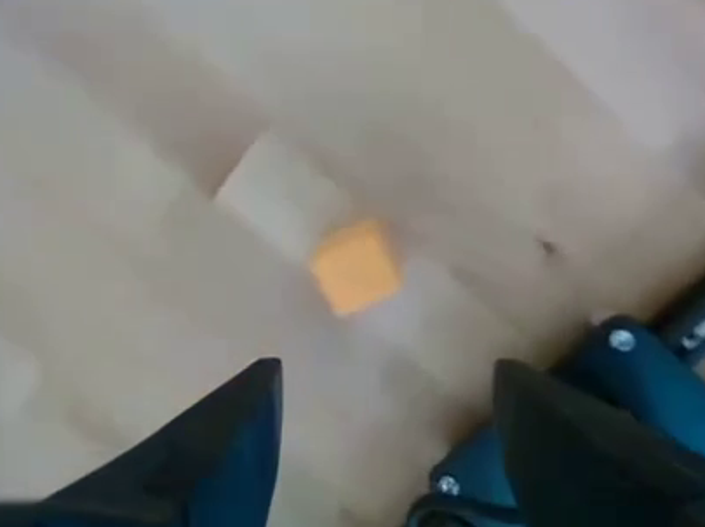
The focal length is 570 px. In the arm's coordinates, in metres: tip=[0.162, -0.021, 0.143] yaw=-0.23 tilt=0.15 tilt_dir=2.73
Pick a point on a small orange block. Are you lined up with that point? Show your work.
Small orange block: at (355, 266)
Where the gripper would land: (411, 217)
Error right in the picture ~ -0.022 m
Error up in the picture ~ -0.016 m
Picture right, in the arm's axes = (cos(yaw), sin(yaw)) = (cos(-0.23), sin(-0.23)) = (0.974, -0.228)
Picture up, in the arm's axes = (-sin(yaw), cos(yaw)) = (0.228, 0.974)
Move = error right * picture right + error up * picture up = -0.022 * (0.974, -0.228) + (-0.016) * (0.228, 0.974) = (-0.025, -0.011) m
New position = tip + move = (0.162, -0.021) + (-0.025, -0.011) = (0.137, -0.032) m
Length of the move = sqrt((-0.025)**2 + (-0.011)**2) = 0.027 m
Lined up (within 0.02 m)? 0.027 >= 0.02, so no
